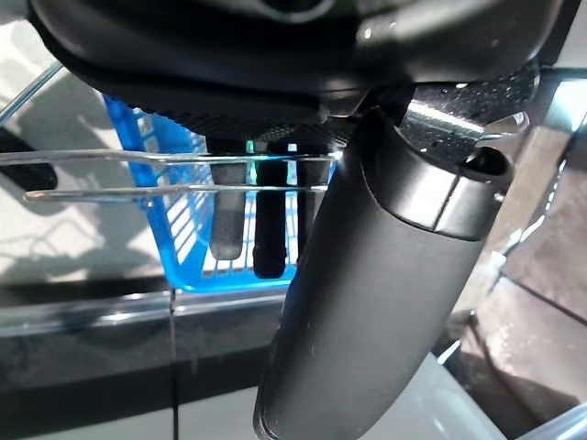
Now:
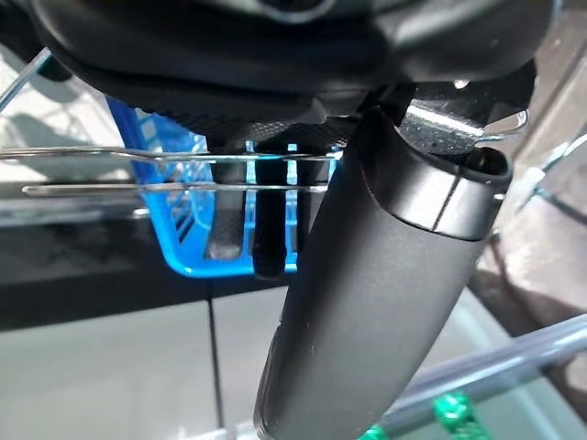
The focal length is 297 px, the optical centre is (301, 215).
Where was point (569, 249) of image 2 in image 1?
[544, 331]
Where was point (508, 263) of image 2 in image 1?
[490, 346]
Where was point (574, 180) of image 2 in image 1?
[533, 265]
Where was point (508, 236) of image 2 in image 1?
[484, 318]
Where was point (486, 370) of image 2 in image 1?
out of view
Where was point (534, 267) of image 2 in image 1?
[515, 350]
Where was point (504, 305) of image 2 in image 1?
[494, 393]
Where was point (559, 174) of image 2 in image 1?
[518, 259]
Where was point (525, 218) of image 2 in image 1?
[496, 300]
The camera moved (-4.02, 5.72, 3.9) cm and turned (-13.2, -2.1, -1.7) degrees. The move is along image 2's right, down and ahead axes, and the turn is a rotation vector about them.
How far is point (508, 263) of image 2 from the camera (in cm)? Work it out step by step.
Same point in image 1: (490, 346)
Lens distortion: small
With the camera's turn undone = (490, 346) rotated by (13.2, 2.1, 1.7) degrees = (488, 278)
Shift in x = 488 − 508 = -20 px
Pixels from centre = 488 − 301 = 187 px
Depth = (focal length × move right − pixels from centre × move ahead) / shift = (297 × (-4.02) − 187 × 3.9) / (-20) = (-1193.94 − 729.3) / (-20) = -1923.24 / (-20) = 96.2 cm
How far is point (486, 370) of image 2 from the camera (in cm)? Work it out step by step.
Same point in image 1: out of view, so can't triangulate
Depth ≈ 44.5 cm
